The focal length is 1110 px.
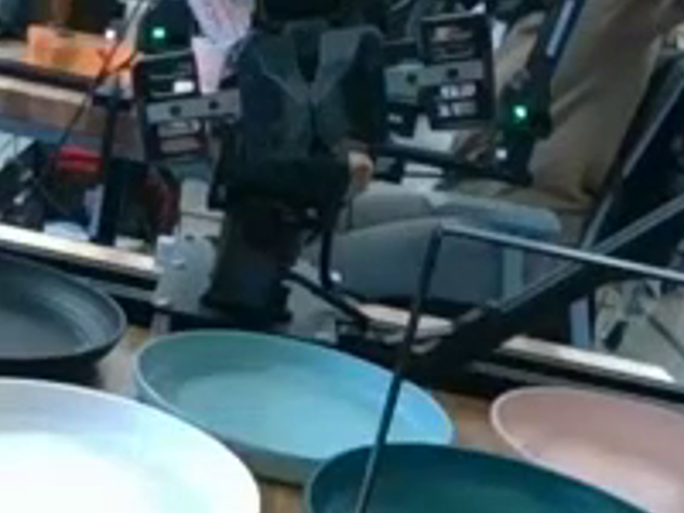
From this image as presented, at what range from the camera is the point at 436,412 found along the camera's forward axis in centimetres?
68.2

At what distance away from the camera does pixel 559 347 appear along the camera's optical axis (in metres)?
0.862

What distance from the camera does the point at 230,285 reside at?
0.756m

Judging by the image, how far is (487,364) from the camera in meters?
0.819

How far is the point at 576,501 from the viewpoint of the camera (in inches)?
23.27

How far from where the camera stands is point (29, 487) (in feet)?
1.617

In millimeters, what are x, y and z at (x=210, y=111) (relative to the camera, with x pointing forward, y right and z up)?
(606, -72, 77)

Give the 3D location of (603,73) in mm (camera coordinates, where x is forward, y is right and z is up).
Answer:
(2024, 443, 308)

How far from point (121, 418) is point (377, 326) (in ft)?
0.914

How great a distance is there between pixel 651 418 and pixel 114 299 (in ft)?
1.212

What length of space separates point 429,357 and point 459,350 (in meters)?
0.023

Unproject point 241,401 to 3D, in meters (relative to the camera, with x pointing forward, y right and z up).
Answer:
(0.657, -0.061, -0.087)

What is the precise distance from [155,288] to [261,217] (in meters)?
0.095

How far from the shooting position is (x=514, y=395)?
73.0 centimetres

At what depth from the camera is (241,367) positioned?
2.297ft

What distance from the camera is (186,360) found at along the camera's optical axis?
2.235 ft
